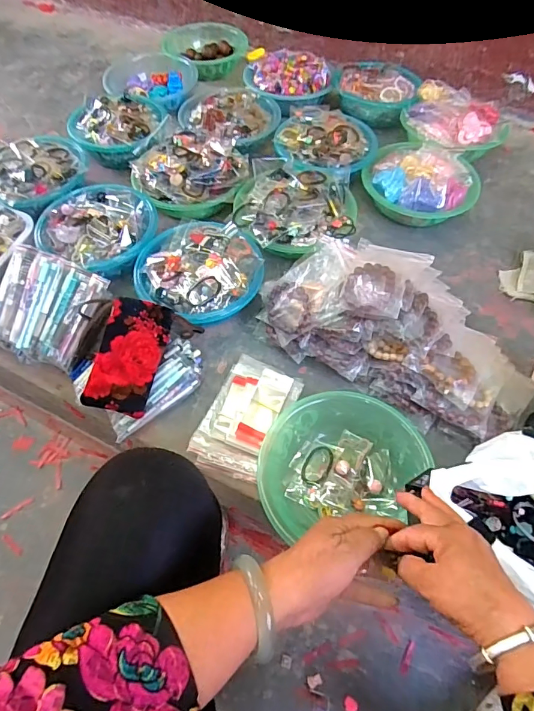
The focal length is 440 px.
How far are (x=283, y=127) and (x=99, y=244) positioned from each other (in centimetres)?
50.9

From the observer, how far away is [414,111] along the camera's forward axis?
105.1cm

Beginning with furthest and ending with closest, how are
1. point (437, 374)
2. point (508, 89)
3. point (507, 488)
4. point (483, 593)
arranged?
1. point (508, 89)
2. point (437, 374)
3. point (507, 488)
4. point (483, 593)

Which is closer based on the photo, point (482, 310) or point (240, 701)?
point (240, 701)

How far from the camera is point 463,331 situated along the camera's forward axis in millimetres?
714

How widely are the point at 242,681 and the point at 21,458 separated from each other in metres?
0.568

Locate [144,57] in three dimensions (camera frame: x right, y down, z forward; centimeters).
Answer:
(-33.6, -81.7, 120.0)

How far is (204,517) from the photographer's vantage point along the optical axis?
16.52 inches

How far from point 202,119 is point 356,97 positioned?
396 millimetres

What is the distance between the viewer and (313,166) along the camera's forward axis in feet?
3.033

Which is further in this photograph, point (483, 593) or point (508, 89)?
point (508, 89)

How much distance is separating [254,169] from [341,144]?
196 mm

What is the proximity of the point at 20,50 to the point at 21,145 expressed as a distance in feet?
2.230

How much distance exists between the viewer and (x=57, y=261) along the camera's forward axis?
71.1cm

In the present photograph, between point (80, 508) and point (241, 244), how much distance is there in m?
0.551

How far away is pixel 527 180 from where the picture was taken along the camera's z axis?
1041mm

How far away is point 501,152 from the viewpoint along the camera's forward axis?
42.74 inches

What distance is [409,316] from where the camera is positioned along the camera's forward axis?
674 mm

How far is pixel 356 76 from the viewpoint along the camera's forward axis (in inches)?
43.33

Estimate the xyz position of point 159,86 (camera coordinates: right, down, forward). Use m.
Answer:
(-0.282, -0.705, 1.147)

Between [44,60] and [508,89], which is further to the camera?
[44,60]

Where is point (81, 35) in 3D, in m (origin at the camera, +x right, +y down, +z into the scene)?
(-0.597, -1.030, 1.409)

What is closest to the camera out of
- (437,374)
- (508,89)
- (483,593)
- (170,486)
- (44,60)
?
(483,593)
